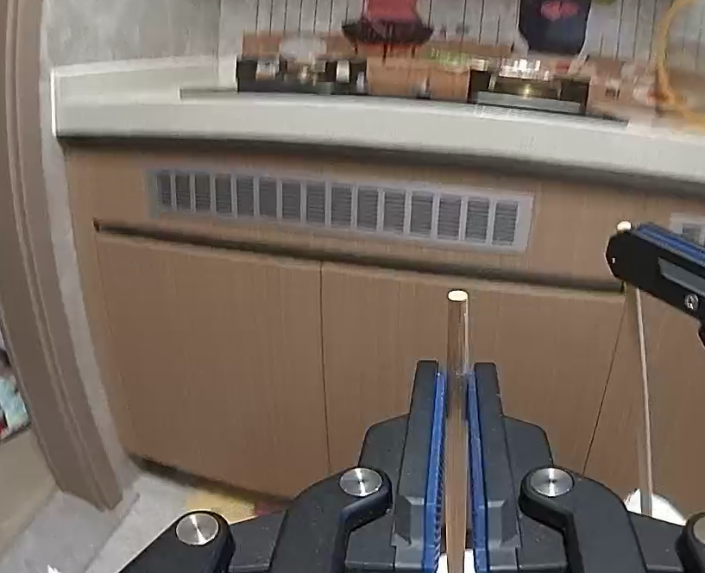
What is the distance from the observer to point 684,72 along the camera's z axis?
966 mm

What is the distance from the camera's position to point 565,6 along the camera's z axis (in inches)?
39.49

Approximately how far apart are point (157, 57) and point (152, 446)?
0.832 m

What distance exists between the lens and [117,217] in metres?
0.852

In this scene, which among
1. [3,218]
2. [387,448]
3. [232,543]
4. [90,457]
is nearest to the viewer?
[232,543]

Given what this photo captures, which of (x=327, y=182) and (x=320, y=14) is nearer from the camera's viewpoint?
(x=327, y=182)

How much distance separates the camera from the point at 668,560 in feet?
0.204

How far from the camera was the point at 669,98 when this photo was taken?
0.965 metres

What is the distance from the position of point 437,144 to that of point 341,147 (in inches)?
5.26

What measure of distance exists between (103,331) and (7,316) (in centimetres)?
20.4

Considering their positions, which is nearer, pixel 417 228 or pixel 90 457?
pixel 417 228

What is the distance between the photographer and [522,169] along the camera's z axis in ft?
2.101

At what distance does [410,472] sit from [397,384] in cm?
74.5

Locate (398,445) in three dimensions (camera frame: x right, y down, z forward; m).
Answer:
(0.008, 0.030, 0.098)

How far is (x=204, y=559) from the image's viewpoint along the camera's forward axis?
70 mm

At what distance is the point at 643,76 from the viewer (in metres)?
1.009

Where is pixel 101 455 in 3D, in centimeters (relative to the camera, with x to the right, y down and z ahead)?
(-55.3, 36.4, 101.7)

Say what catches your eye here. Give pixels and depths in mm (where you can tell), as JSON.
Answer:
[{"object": "pale chopstick", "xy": [644, 387]}, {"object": "kitchen counter", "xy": [376, 137], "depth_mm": 652}, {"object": "wooden chopstick", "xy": [456, 517], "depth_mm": 123}]
